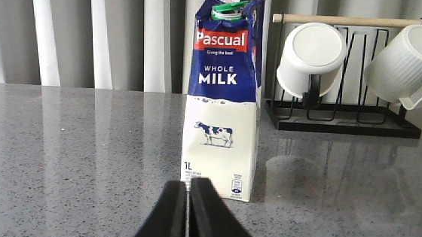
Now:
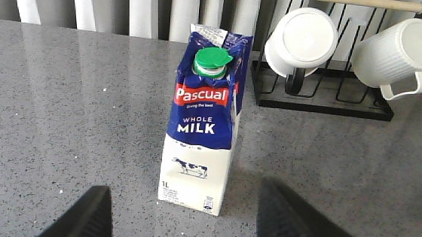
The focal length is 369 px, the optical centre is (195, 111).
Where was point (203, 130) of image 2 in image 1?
[225, 81]
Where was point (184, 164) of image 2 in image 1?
[207, 129]
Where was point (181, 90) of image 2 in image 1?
[200, 34]
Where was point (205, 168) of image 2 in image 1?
[230, 131]
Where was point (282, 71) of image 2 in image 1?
[297, 89]
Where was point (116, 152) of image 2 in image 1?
[133, 159]
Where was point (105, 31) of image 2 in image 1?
[122, 89]
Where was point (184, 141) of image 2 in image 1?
[206, 95]
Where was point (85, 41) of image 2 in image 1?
[102, 94]
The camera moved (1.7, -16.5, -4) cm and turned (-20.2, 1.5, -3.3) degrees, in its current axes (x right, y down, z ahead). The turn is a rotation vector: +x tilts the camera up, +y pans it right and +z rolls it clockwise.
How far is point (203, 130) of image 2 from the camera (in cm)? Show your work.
Same point in image 1: (225, 81)
Lens distortion: small
Without the rotation = (225, 81) rotated by (20.2, -1.5, 3.3) degrees = (223, -58)
Parallax in y = -58 - 130 = -188 px
Pixels from centre = -58 - 111 = -169 px
Depth = (focal length · move down - pixels from centre · move ahead) / parallax = (369 · (-16.5) - (-169) · (-4)) / (-188) = (-6088.5 - 676) / (-188) = -6764.5 / (-188) = 36.0 cm
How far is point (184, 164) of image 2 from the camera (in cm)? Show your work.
Same point in image 1: (207, 129)
Lens distortion: small
Without the rotation = (207, 129) rotated by (20.2, -1.5, 3.3) degrees = (200, -4)
Parallax in y = -4 - 164 = -168 px
Pixels from centre = -4 - 111 = -115 px
Depth = (focal length · move down - pixels from centre · move ahead) / parallax = (369 · (-16.5) - (-115) · (-4)) / (-168) = (-6088.5 - 460) / (-168) = -6548.5 / (-168) = 39.0 cm
